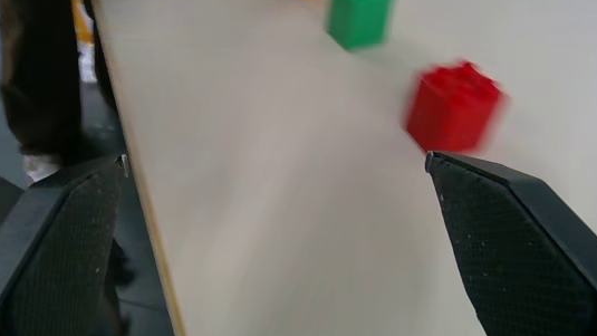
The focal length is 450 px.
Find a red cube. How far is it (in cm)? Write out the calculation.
Pixel: (458, 99)
Opposite edges: (417, 91), (487, 126)
Size in the image = sqrt((487 - 417)^2 + (126 - 91)^2) = 78 px
Physical size: about 3.7 cm
Distance = focal length * physical size / size in the image = 450 * 3.7 / 78 = 21.3 cm
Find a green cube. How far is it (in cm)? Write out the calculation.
Pixel: (360, 5)
Opposite edges: (331, 6), (389, 17)
Size in the image = sqrt((389 - 331)^2 + (17 - 6)^2) = 59 px
Physical size: about 3.9 cm
Distance = focal length * physical size / size in the image = 450 * 3.9 / 59 = 29.7 cm
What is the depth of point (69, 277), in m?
0.069
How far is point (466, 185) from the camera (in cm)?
8.7
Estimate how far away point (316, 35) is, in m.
0.317
